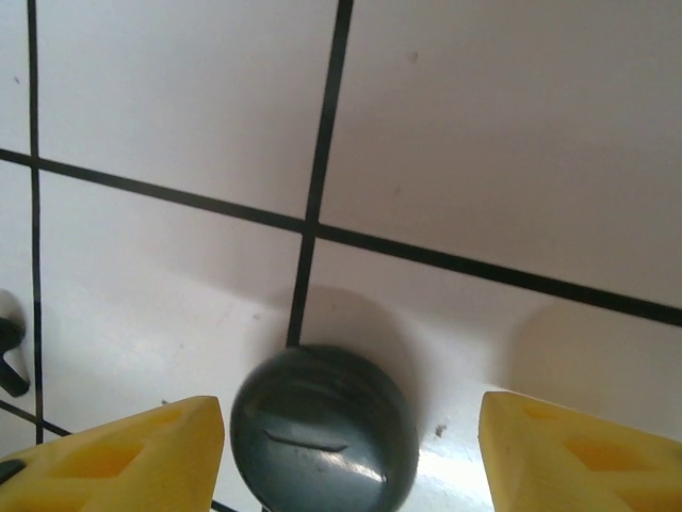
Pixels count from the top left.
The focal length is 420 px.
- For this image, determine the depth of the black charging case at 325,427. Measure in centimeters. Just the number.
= 9.7
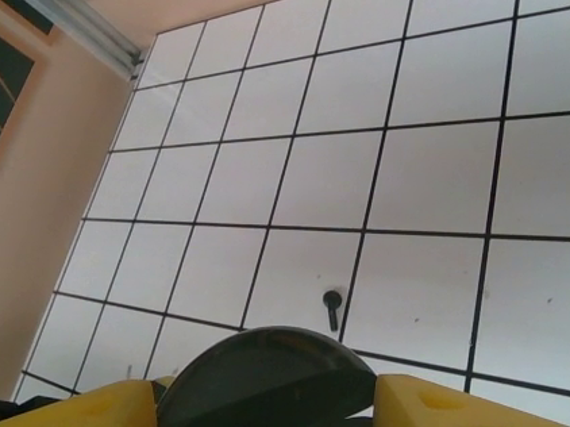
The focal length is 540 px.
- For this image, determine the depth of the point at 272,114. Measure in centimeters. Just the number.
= 57.7
